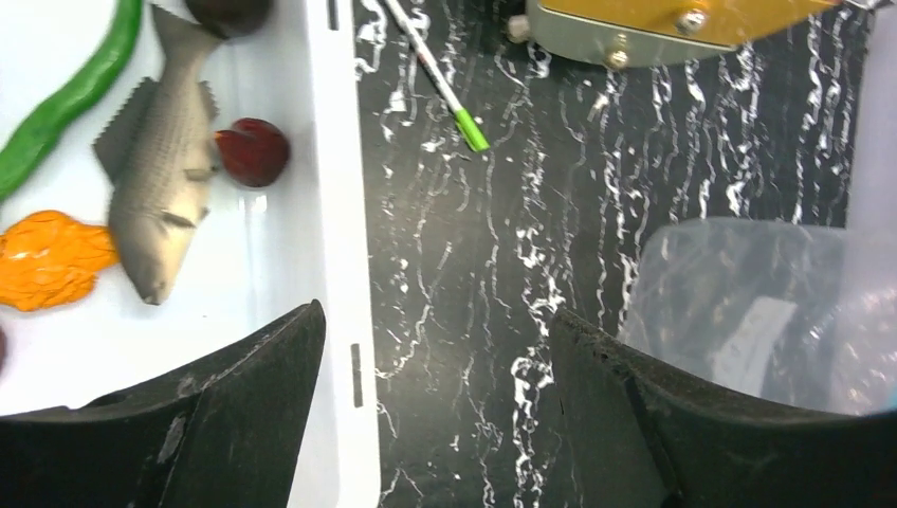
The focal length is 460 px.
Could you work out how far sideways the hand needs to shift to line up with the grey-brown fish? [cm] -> Approximately 19.5 centimetres left.
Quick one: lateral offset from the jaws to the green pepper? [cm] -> About 26.6 centimetres left, I think.
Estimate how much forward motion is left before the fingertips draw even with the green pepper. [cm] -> It's 16.4 centimetres.
